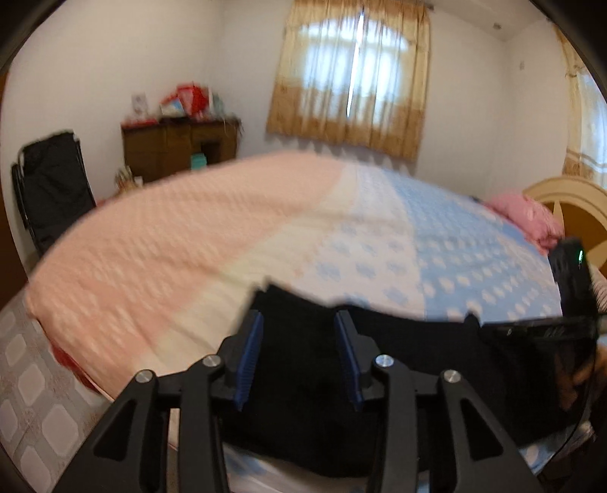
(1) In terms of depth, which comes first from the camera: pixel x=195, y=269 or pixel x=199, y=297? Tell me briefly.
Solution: In the depth comparison of pixel x=195, y=269 and pixel x=199, y=297, the closer one is pixel x=199, y=297.
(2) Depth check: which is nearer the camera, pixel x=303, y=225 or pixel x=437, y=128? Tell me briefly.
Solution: Of pixel x=303, y=225 and pixel x=437, y=128, the one in front from the camera's view is pixel x=303, y=225.
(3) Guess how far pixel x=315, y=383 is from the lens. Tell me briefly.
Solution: The distance from the camera to pixel x=315, y=383 is 0.122 meters.
